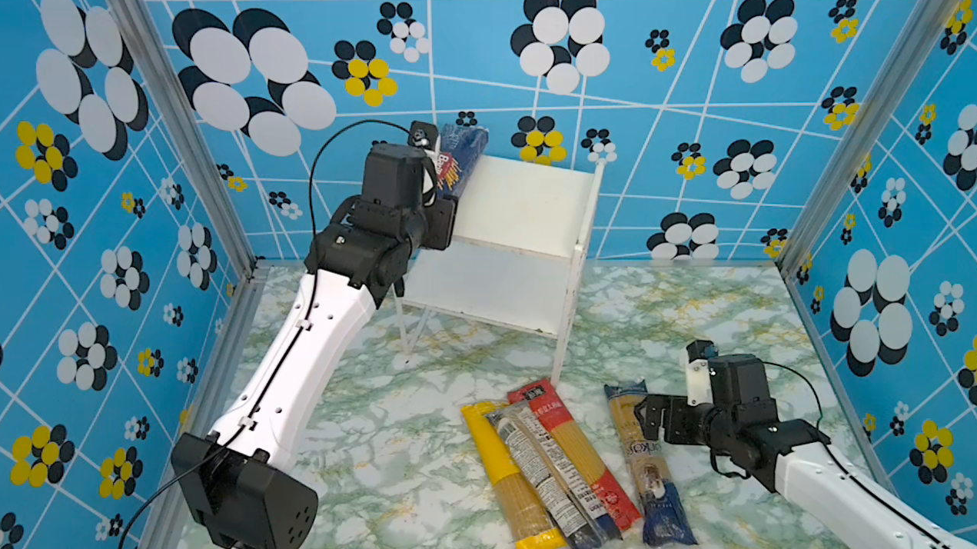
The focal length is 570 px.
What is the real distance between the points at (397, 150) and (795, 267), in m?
1.003
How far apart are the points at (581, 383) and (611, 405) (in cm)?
7.2
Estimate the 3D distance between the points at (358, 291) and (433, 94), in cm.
57.8
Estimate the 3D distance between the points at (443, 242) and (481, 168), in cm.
25.1
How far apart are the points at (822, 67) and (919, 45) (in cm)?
12.7
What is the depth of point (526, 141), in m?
1.047
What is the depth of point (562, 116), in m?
1.010
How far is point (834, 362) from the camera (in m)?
1.107
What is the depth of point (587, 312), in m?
1.143
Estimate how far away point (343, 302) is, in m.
0.517
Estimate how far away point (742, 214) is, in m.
1.166
